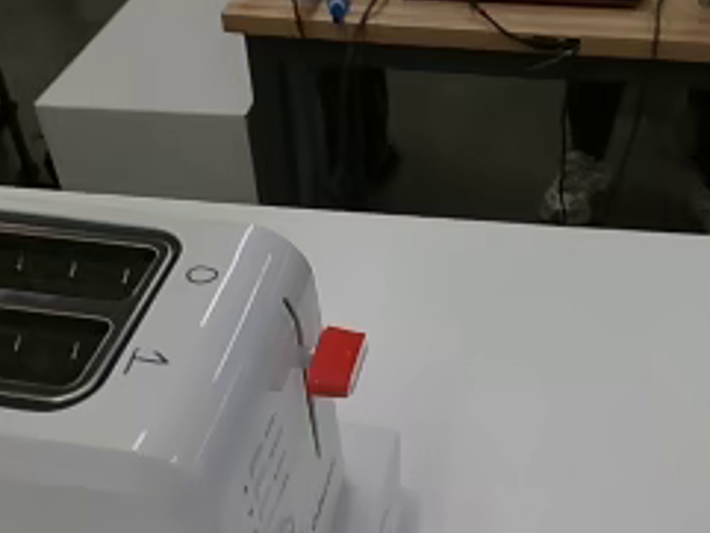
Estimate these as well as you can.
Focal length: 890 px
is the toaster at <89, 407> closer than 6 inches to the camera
No
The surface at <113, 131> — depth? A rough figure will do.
Around 63 inches
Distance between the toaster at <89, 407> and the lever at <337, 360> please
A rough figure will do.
Around 4 inches
